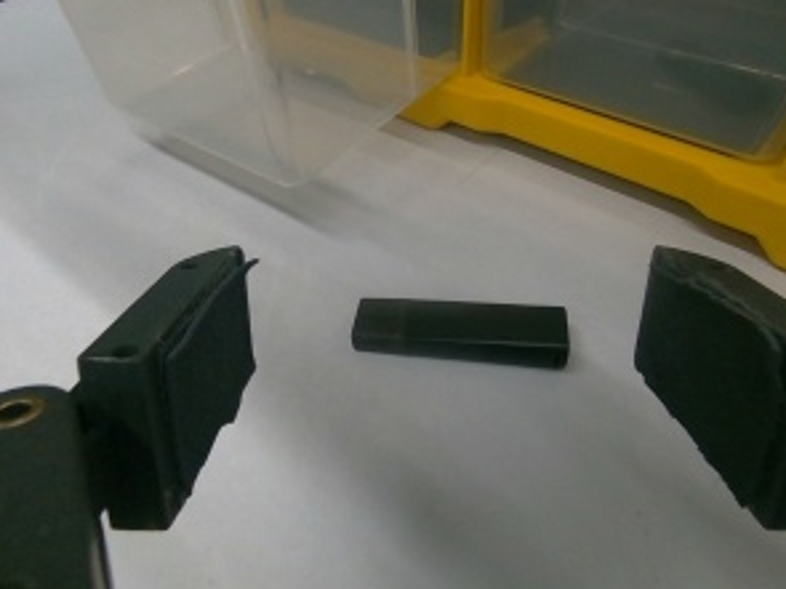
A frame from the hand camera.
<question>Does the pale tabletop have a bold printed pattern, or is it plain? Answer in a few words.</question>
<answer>Plain, no printed pattern</answer>
<question>need width of the small black USB-stick-like block at (462, 334)
Use a full sentence.</question>
<answer>The small black USB-stick-like block at (462, 334) is roughly 16 mm across.</answer>
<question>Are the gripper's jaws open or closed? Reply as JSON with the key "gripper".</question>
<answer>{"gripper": "open"}</answer>
<question>Roughly how long would you say the small black USB-stick-like block at (462, 334) is? Use a full sentence.</question>
<answer>The longest measurement of the small black USB-stick-like block at (462, 334) is around 60 mm.</answer>
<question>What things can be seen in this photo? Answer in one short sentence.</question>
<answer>There is a small black block on a pale surface, two dark gripper jaws, a clear plastic bin and a yellow frame with clear compartments.</answer>
